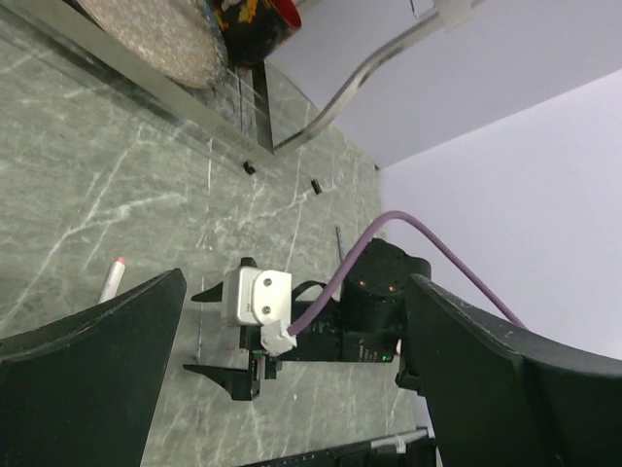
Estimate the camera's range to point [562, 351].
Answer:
about 0.076 m
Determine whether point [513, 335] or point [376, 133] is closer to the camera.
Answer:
point [513, 335]
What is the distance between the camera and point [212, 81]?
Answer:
about 0.509 m
